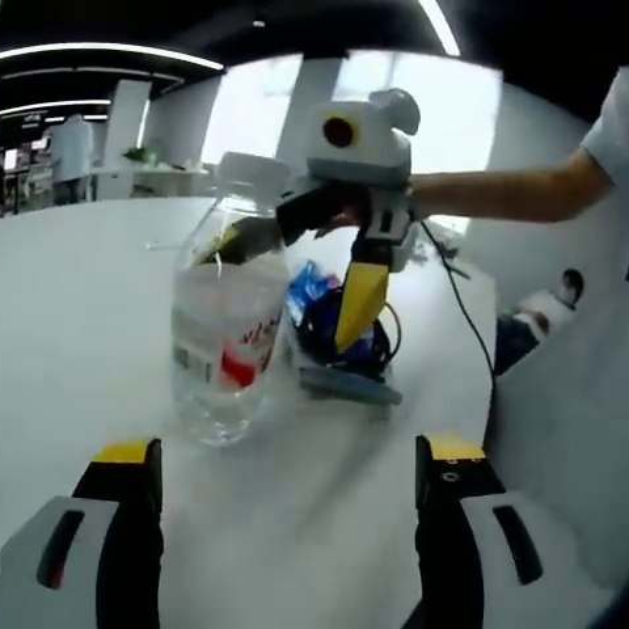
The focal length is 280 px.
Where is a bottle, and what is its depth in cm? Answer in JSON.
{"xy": [231, 275], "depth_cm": 11.5}
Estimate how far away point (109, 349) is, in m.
0.223
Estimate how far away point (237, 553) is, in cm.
11.3
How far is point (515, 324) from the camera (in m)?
1.114
